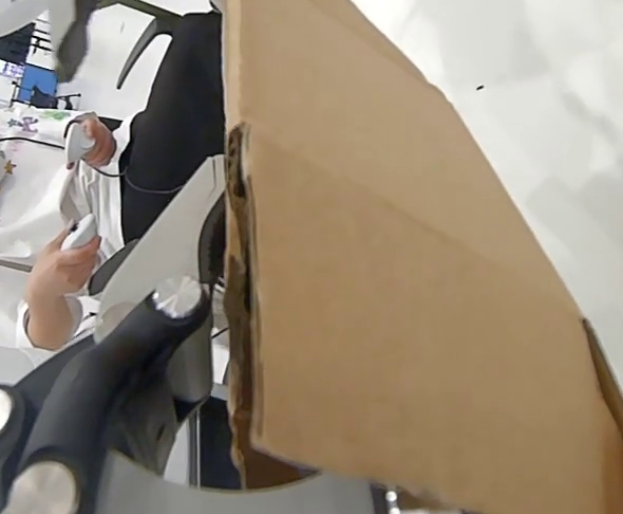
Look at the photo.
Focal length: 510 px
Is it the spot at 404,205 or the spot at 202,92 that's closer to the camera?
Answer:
The spot at 404,205.
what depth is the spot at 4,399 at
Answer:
7.3 centimetres.
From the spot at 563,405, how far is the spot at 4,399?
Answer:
9.1 centimetres.
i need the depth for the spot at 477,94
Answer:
29.3 centimetres.
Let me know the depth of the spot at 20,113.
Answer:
95.6 centimetres.
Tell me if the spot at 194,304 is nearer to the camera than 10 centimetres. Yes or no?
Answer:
Yes.
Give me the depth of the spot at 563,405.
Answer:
9.6 centimetres.
